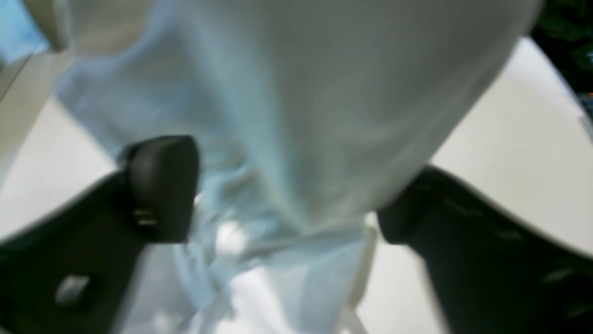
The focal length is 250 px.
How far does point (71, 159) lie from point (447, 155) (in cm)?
45.6

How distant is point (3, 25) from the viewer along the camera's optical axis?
462 millimetres

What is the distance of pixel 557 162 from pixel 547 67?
20.7 centimetres

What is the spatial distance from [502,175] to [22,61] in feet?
2.414

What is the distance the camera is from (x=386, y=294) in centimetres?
22.2

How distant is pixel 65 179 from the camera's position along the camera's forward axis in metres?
0.288

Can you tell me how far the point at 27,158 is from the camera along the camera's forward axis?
12.01 inches

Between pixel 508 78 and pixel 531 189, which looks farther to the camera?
pixel 508 78

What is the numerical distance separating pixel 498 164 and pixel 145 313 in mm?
401

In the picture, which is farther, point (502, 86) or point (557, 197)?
point (502, 86)

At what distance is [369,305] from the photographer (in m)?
0.215

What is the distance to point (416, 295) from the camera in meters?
0.222

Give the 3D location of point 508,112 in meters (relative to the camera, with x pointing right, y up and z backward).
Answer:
(0.296, 0.076, -0.348)

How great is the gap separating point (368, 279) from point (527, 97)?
0.370 meters

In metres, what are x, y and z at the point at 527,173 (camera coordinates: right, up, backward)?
(0.271, -0.007, -0.293)

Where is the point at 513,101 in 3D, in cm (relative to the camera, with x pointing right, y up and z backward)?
(31.3, 9.4, -36.0)

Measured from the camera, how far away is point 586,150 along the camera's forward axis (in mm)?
312

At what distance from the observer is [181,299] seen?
0.214m

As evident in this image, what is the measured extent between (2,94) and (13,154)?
14.4cm

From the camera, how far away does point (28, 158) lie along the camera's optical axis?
0.305 m

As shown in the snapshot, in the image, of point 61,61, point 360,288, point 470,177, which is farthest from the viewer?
point 61,61

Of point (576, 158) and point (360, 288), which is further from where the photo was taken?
point (576, 158)

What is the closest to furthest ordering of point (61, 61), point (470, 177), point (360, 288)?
point (360, 288) → point (470, 177) → point (61, 61)
